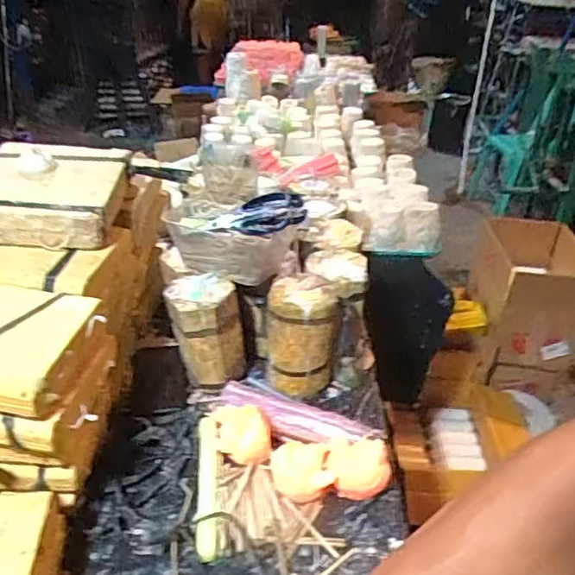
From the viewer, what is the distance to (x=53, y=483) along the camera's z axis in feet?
2.031

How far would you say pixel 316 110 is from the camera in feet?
6.049

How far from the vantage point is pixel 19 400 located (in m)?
0.531

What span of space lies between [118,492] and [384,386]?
0.832 m

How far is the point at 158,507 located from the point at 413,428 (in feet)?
3.618

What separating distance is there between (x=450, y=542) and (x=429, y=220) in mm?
926

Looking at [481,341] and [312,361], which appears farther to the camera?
[481,341]

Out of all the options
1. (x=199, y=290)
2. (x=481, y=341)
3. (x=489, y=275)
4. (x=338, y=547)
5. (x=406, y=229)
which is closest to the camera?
(x=338, y=547)

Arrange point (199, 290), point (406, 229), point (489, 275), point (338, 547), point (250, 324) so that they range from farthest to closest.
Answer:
point (489, 275)
point (406, 229)
point (250, 324)
point (199, 290)
point (338, 547)

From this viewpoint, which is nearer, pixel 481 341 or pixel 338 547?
pixel 338 547

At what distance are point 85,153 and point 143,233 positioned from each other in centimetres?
13.9

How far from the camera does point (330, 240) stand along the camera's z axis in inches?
35.73

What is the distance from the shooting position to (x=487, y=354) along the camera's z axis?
1.673 m

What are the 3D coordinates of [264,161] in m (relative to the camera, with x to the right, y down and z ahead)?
(-0.051, -0.278, 1.296)

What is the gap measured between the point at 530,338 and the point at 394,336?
598mm

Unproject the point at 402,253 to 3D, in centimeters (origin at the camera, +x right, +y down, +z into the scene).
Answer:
(24.1, -7.1, 122.3)

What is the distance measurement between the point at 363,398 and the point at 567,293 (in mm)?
1135

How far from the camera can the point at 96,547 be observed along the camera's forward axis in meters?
0.626

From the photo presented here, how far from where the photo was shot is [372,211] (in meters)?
1.248

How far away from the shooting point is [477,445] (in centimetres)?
159.7

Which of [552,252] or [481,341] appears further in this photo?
[552,252]

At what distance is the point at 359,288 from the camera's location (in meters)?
0.821

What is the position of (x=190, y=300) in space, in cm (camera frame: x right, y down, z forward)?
(-12.5, 1.6, 75.5)
